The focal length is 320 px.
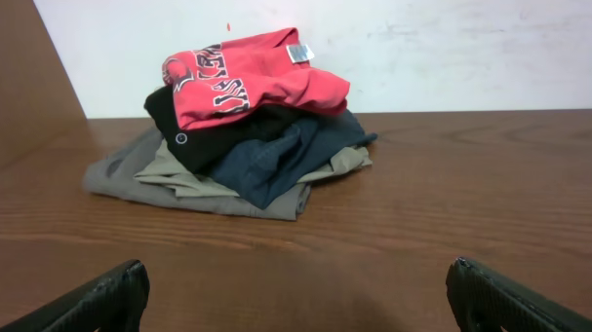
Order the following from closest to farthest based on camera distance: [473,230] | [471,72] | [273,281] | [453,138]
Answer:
[273,281]
[473,230]
[453,138]
[471,72]

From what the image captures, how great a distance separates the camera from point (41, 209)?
1.347 feet

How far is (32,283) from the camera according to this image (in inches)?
12.07

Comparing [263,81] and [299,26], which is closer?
[263,81]

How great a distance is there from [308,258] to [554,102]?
549mm

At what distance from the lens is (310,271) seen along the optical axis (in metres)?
0.298

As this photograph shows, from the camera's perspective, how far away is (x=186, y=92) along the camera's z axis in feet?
1.165

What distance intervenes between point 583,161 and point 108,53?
0.789 metres

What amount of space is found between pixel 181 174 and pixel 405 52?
411 mm

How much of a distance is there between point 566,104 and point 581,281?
0.426m

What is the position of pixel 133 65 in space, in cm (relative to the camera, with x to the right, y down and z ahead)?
(-31.1, -19.2, 60.2)

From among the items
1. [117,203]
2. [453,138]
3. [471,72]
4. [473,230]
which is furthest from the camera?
[471,72]

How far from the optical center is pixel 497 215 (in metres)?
0.344

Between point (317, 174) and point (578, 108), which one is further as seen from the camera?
point (578, 108)

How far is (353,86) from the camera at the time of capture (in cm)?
57.4

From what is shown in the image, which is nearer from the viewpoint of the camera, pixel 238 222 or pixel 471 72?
pixel 238 222

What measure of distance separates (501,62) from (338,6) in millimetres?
291

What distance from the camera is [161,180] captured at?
14.76 inches

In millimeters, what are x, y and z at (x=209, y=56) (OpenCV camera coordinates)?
(-115, -145, 420)

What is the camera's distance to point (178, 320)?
26.4 cm

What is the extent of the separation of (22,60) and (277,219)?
1.779 ft

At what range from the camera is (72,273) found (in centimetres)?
31.5

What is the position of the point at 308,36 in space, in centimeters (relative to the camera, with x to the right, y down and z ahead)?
(2.2, -22.1, 53.6)
